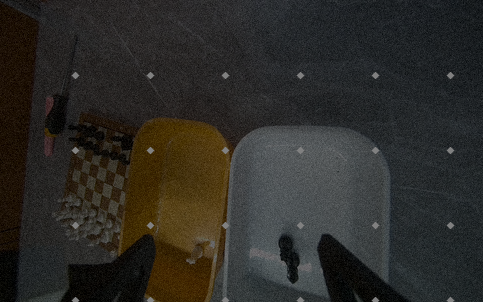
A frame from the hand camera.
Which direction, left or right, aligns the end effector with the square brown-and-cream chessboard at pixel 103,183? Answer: Pretty sure it's left.
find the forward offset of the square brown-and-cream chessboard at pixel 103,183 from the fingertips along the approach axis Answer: Looks like 224 mm.
